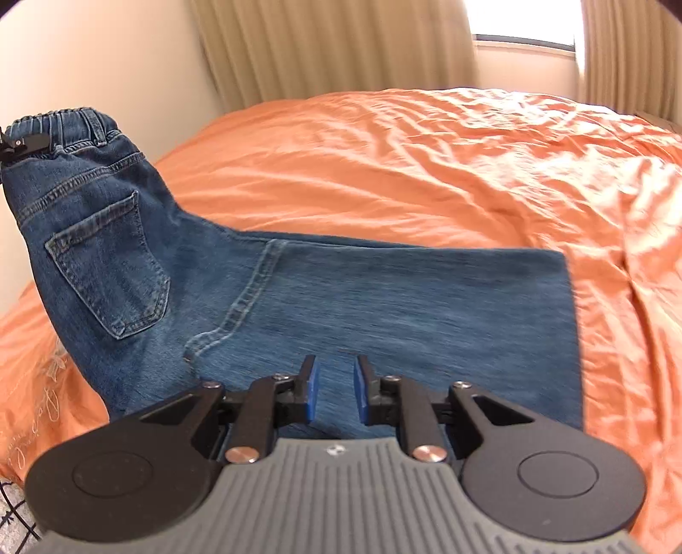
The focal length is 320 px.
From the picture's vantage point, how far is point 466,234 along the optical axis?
31.7 cm

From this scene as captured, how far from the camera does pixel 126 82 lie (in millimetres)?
917

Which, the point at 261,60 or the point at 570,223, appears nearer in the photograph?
the point at 570,223

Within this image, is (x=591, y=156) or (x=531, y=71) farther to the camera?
(x=531, y=71)

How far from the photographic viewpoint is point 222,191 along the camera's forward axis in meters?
0.48

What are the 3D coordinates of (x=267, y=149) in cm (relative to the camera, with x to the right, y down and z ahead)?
(-14.6, -28.1, 59.1)

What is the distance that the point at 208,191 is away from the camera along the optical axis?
0.49 metres

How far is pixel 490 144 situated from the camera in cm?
45.3

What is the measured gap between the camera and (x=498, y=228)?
0.31m

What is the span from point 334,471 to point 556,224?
36.2 cm

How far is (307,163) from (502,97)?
22.55 inches

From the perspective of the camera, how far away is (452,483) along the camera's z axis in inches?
1.83

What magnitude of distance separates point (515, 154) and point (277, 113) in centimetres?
67.9

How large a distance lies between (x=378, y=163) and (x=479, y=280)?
277 millimetres

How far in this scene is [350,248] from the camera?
12.31 inches

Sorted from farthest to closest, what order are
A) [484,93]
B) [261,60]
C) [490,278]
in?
[261,60] > [484,93] > [490,278]

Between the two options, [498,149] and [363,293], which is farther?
[498,149]

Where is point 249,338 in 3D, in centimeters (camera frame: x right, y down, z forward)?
(-8.0, 4.5, 27.6)

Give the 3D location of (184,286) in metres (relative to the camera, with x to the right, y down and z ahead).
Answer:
(-0.182, -0.001, 0.344)

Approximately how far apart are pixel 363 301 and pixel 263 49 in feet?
5.36

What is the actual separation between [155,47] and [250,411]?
1720 mm

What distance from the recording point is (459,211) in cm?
33.9

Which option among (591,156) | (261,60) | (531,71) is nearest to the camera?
(591,156)
